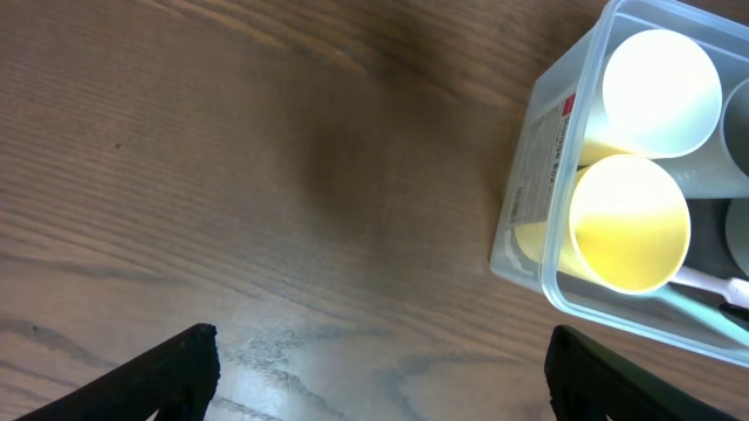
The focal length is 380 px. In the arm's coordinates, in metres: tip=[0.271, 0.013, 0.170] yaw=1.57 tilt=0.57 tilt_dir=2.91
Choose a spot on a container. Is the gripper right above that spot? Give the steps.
Container: pixel (672, 315)
Going straight down, the gripper lands at: (339, 280)
Offset right in the picture ≈ 0.271 m
Offset up in the picture ≈ -0.028 m
Picture right, in the arm's axes = (cos(yaw), sin(yaw)) = (cos(1.57), sin(1.57)) = (0.001, 1.000)
Picture up, in the arm's axes = (-sin(yaw), cos(yaw)) = (-1.000, 0.001)
Move = offset right * picture right + offset up * picture up = 0.271 * (0.001, 1.000) + (-0.028) * (-1.000, 0.001) = (0.028, 0.271) m
Goal = tip + move = (0.271, 0.013) + (0.028, 0.271) = (0.299, 0.284) m
Distance to move = sqrt(0.028^2 + 0.271^2) = 0.272 m
Lined up (within 0.02 m)? 0.272 >= 0.02, so no
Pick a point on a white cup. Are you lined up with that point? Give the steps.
White cup: pixel (653, 117)
Going straight down, the gripper lands at: (339, 280)
Offset right in the picture ≈ 0.177 m
Offset up in the picture ≈ 0.102 m
Picture right, in the arm's axes = (cos(yaw), sin(yaw)) = (cos(1.57), sin(1.57)) = (0.001, 1.000)
Picture up, in the arm's axes = (-sin(yaw), cos(yaw)) = (-1.000, 0.001)
Move = offset right * picture right + offset up * picture up = 0.177 * (0.001, 1.000) + 0.102 * (-1.000, 0.001) = (-0.102, 0.177) m
Goal = tip + move = (0.271, 0.013) + (-0.102, 0.177) = (0.169, 0.190) m
Distance to move = sqrt((-0.102)^2 + 0.177^2) = 0.204 m
Lined up (within 0.02 m)? 0.204 >= 0.02, so no
